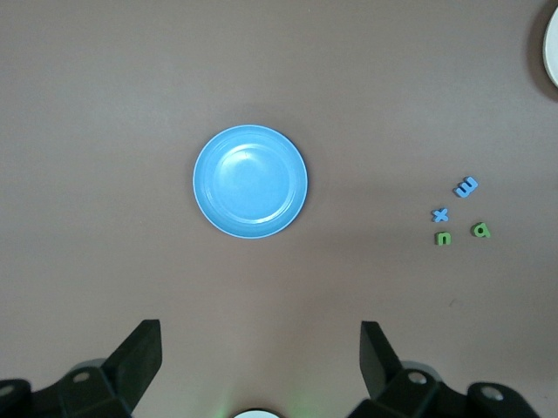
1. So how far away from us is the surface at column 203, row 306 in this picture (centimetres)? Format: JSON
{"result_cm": 66.2}
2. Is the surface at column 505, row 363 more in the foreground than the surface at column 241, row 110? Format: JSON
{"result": false}
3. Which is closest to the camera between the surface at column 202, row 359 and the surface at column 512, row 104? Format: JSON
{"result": "surface at column 512, row 104"}
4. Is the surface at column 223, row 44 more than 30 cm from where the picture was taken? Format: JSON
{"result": true}
